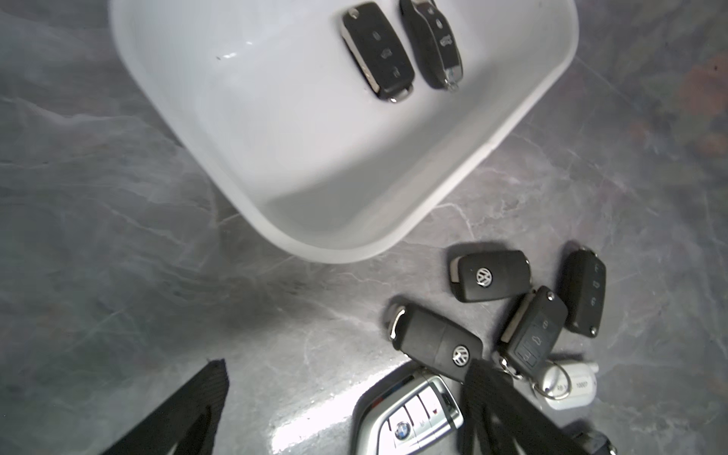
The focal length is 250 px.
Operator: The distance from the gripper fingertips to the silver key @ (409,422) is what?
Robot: 0.108 m
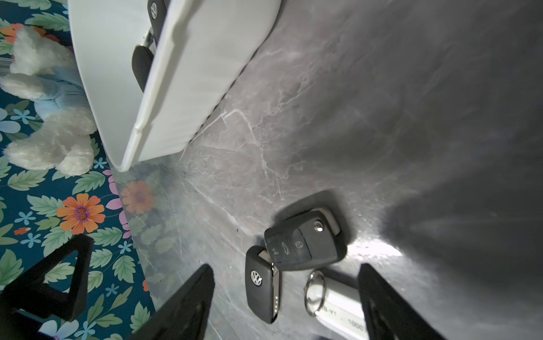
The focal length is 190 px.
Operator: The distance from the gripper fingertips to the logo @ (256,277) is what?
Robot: 0.079 m
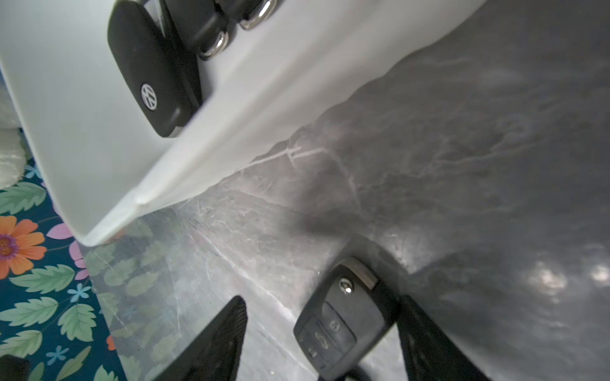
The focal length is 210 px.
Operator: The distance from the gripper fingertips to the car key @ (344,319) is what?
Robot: 0.013 m
